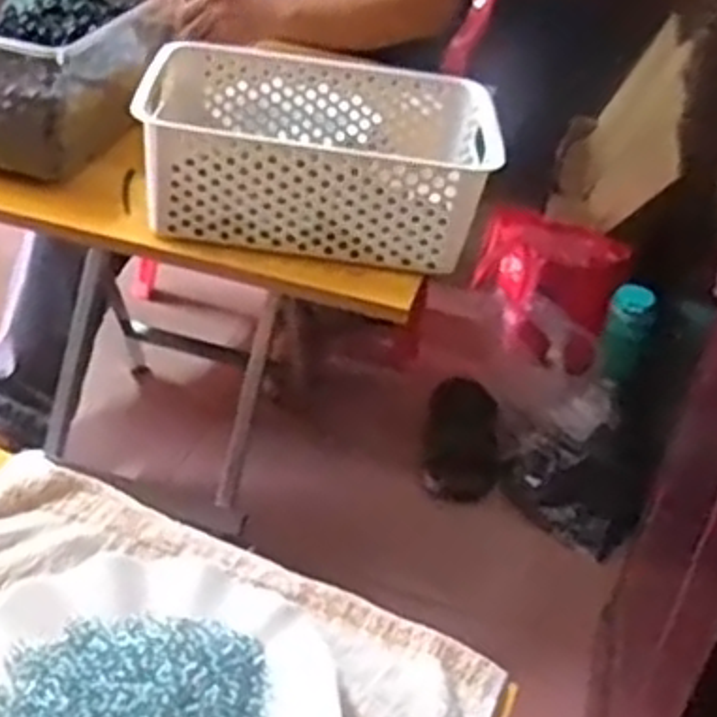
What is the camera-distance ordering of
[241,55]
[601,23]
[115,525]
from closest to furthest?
[115,525], [241,55], [601,23]

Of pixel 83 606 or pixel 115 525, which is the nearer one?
pixel 83 606

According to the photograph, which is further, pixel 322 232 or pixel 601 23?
pixel 601 23

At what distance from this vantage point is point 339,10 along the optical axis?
4.419ft

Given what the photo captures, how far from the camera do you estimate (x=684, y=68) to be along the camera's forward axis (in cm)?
155.9

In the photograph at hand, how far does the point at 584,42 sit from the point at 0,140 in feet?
4.088

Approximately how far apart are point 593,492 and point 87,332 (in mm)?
690

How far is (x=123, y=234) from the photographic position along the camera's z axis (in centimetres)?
90.8

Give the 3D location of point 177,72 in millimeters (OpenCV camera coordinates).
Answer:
(-176, -280, 1004)

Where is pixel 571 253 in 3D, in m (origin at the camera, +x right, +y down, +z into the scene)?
(0.332, -0.167, 1.673)

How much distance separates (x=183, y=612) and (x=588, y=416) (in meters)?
1.031

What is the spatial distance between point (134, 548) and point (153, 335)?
97.7 cm

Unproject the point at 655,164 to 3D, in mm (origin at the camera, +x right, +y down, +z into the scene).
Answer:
(448, -295, 1615)

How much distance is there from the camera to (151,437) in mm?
1484

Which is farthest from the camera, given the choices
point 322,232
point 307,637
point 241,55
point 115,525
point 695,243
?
point 695,243

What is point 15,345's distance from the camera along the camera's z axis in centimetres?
129.0

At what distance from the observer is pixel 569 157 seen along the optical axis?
190.6 cm

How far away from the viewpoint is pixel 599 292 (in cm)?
163.1

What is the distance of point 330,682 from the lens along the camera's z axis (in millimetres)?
519

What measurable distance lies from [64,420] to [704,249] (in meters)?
0.899

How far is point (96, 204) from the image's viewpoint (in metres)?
0.964

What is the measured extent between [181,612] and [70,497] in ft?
0.390

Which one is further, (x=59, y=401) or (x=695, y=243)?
(x=695, y=243)
